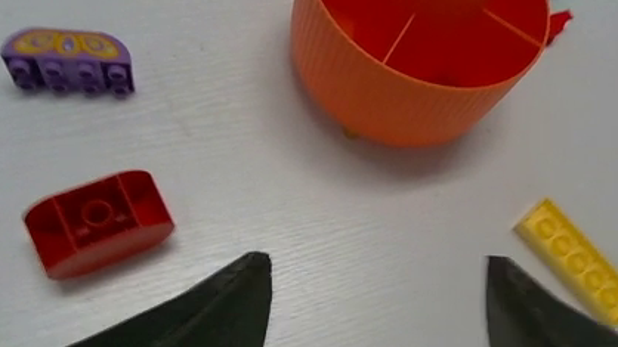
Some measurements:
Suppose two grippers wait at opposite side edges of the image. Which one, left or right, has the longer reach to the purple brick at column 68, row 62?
right

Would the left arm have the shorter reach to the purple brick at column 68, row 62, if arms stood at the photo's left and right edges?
yes

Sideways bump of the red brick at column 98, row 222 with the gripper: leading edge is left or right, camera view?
left

